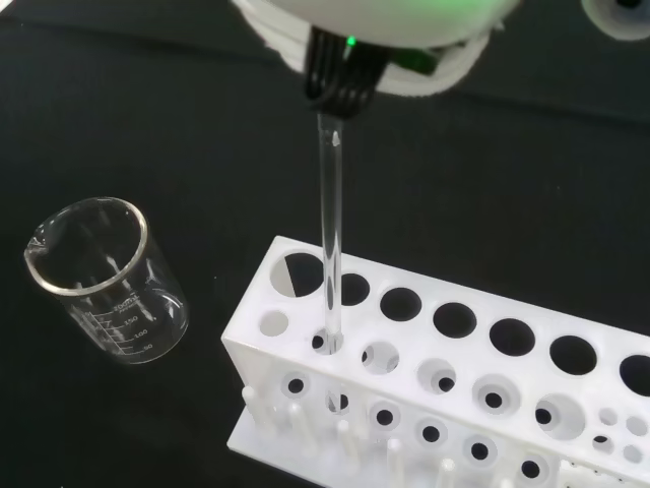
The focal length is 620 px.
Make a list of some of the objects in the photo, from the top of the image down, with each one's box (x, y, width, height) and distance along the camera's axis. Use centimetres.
glass beaker: [24, 197, 165, 167]; 40.5 cm
white test tube rack: [222, 237, 428, 251]; 30.0 cm

